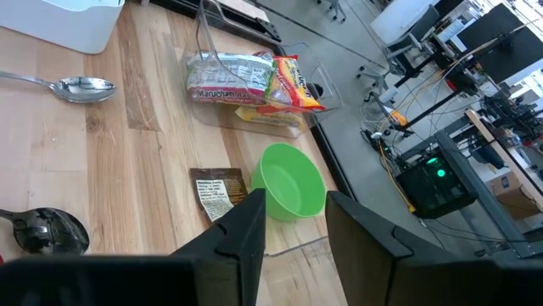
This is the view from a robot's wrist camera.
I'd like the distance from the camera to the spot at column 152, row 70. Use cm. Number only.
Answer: 40.9
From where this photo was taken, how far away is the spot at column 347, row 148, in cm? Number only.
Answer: 263.7
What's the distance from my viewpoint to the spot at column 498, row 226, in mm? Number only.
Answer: 2408
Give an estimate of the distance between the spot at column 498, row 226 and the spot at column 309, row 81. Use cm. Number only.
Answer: 275.9
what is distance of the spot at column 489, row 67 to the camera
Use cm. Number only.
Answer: 265.4
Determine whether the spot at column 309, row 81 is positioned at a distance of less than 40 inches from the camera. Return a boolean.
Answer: True
